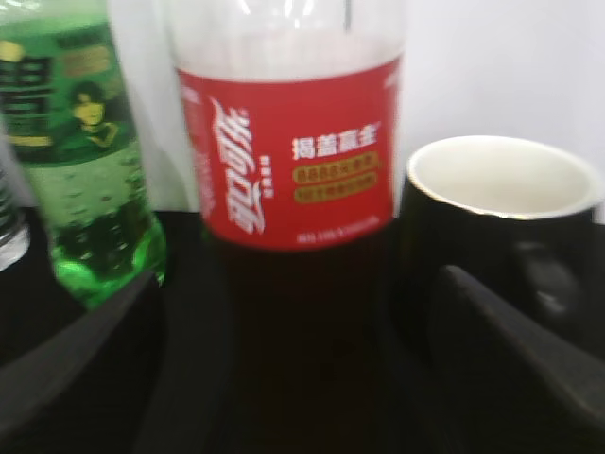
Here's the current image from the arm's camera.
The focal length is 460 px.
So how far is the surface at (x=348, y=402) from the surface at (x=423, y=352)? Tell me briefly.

~6 cm

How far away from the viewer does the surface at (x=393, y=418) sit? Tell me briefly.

Maybe 24 cm.

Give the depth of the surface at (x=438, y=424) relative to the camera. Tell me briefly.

Somewhere near 24 cm.

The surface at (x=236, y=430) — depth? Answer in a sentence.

It's 24 cm away.

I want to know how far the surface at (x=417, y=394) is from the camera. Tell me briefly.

Maybe 25 cm.

